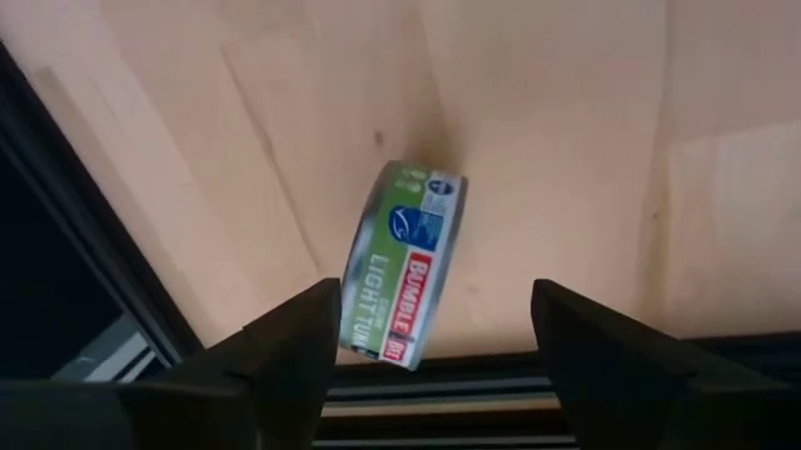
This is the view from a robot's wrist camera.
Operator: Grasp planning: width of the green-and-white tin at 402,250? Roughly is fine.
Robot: ~36mm
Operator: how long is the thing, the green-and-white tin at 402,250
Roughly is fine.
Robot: ~75mm
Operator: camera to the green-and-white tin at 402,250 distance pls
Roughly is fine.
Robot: ~145mm
